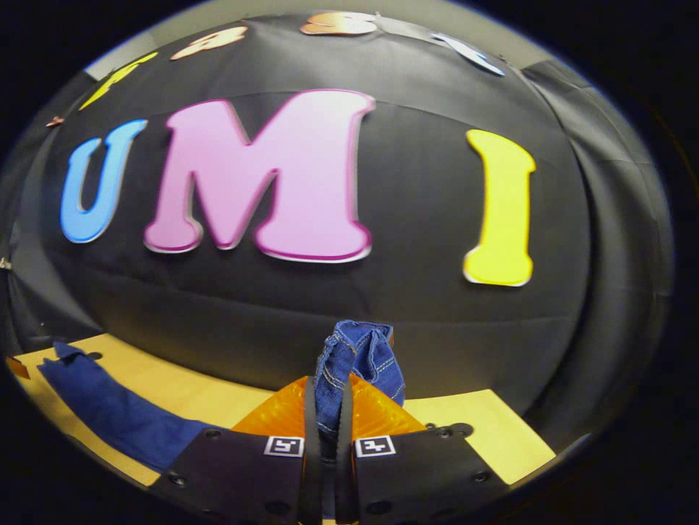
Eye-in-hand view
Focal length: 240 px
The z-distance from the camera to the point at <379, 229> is 40 centimeters.
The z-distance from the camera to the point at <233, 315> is 43 centimeters.
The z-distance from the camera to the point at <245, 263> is 40 centimeters.
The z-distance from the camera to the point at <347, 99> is 34 centimeters.
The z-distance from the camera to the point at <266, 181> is 37 centimeters.
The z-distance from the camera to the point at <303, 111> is 34 centimeters.
